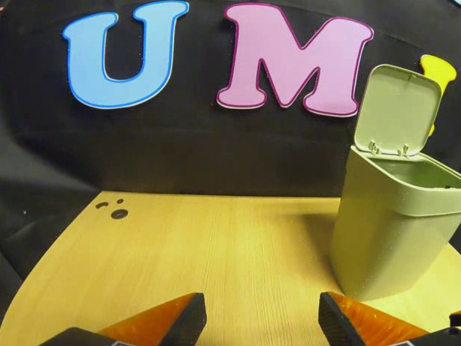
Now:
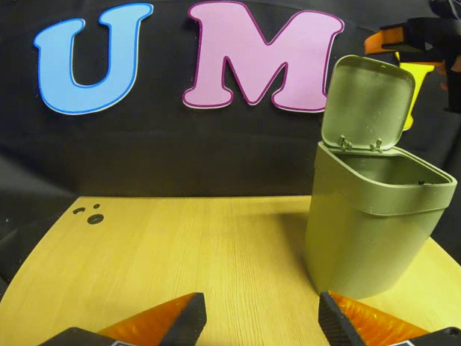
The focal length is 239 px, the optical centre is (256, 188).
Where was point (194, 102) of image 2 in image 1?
[228, 102]
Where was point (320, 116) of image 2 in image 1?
[349, 120]
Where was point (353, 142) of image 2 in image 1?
[382, 147]
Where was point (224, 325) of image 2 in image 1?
[252, 322]
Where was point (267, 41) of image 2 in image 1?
[301, 45]
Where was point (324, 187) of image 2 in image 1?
[355, 189]
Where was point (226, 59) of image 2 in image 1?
[261, 61]
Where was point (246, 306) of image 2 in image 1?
[274, 304]
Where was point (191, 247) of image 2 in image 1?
[219, 245]
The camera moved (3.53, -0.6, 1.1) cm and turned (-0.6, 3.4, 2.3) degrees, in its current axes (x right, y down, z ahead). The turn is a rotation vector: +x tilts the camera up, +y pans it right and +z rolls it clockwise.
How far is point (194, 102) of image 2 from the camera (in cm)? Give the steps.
In image 1: (228, 102)
Lens distortion: too large to triangulate
Estimated depth: about 49.0 cm
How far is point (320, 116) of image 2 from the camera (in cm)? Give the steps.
In image 1: (349, 120)
Lens distortion: too large to triangulate
Estimated depth: about 55.6 cm
